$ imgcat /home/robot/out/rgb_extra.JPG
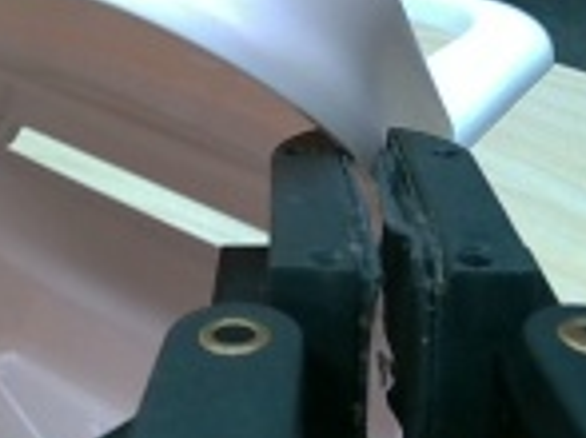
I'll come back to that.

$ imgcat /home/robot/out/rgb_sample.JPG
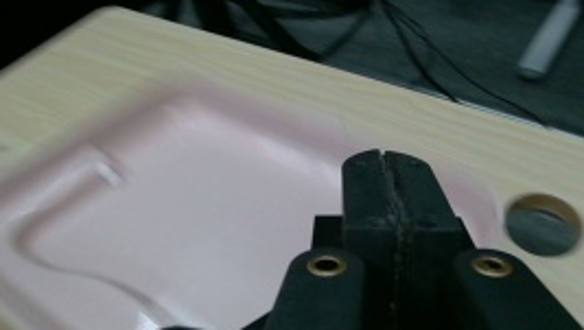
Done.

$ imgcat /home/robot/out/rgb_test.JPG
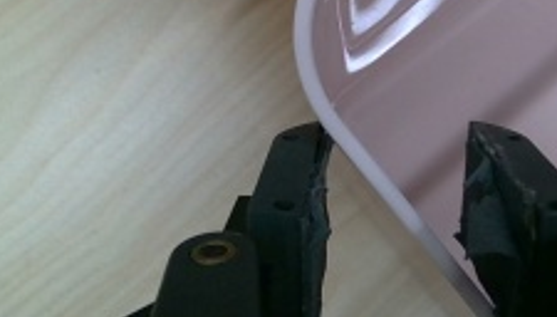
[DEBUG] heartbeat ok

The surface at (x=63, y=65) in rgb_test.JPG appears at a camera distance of 22 centimetres.
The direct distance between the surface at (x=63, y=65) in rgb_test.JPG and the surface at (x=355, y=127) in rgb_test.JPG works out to 12 centimetres.
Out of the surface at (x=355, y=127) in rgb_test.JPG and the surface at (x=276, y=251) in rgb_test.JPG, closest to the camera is the surface at (x=276, y=251) in rgb_test.JPG.
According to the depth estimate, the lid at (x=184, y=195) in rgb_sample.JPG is 37 centimetres from the camera.
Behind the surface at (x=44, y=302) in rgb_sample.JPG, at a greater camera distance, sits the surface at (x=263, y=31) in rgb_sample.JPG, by 129 centimetres.
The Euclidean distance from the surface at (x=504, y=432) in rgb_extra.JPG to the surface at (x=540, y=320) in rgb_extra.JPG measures 1 centimetre.
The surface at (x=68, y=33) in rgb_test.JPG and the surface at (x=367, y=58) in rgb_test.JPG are 12 centimetres apart.
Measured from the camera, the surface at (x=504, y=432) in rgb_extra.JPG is 8 centimetres away.
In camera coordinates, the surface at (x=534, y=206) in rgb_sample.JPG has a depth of 31 centimetres.
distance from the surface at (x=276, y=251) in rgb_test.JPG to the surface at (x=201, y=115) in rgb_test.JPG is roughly 14 centimetres
